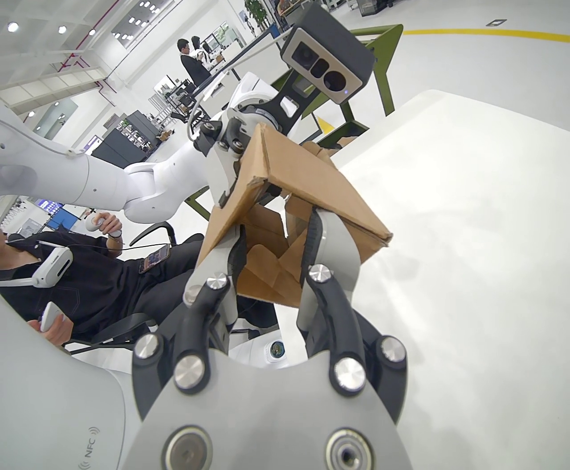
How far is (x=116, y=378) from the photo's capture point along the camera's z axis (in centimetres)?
28.2

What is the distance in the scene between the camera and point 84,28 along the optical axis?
4332mm

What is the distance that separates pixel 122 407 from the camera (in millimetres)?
248

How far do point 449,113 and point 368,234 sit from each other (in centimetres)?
55.1

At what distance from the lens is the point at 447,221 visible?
1.100 feet

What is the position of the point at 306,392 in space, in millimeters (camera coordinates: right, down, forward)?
(9, 43, 55)

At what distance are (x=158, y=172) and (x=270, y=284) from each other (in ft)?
1.10

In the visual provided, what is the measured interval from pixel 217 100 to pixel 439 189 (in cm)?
154.0

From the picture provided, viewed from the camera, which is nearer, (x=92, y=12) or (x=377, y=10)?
(x=377, y=10)

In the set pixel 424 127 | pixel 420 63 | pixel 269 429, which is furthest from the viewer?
pixel 420 63

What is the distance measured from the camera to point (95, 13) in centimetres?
416.6

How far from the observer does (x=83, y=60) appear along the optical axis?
483.5cm

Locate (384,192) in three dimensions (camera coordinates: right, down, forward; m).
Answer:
(0.235, -0.076, 0.440)

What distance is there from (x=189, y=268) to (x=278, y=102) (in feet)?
2.45

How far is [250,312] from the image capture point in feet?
2.84

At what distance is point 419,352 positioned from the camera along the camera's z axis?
0.27 m

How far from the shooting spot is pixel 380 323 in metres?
0.32

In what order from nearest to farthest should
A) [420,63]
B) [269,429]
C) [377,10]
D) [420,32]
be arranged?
1. [269,429]
2. [420,63]
3. [420,32]
4. [377,10]

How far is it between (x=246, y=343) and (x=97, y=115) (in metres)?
6.95

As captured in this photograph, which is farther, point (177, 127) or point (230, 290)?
point (177, 127)

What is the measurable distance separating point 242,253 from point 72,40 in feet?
24.82

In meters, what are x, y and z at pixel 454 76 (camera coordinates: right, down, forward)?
(1.399, -1.163, 1.466)

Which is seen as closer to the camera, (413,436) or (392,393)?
(392,393)
